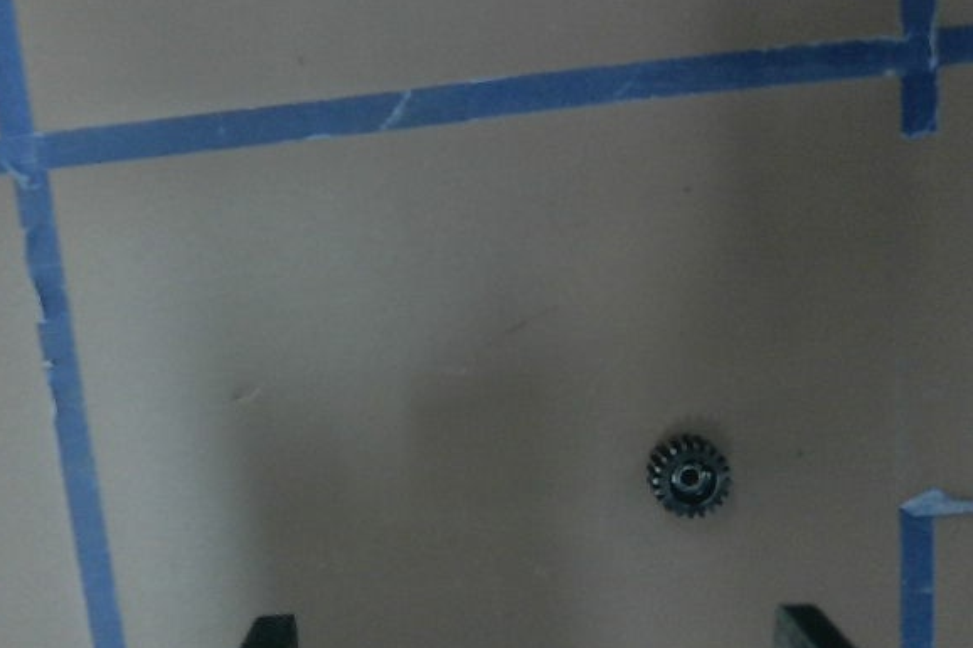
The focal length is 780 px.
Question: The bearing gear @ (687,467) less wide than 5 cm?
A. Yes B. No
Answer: A

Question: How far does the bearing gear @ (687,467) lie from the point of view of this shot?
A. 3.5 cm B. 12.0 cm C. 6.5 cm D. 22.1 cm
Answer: D

